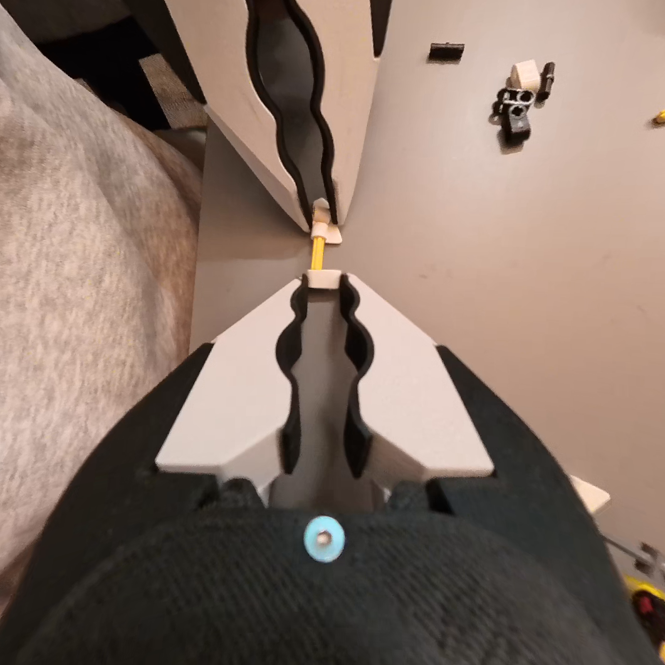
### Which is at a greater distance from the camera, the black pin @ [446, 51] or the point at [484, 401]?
the black pin @ [446, 51]

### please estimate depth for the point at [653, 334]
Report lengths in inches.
~5.4 in

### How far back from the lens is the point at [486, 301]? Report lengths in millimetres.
~146 mm

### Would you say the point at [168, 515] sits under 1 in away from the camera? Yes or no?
no

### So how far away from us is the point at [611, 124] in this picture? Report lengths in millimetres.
~145 mm

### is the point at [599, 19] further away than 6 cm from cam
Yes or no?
yes

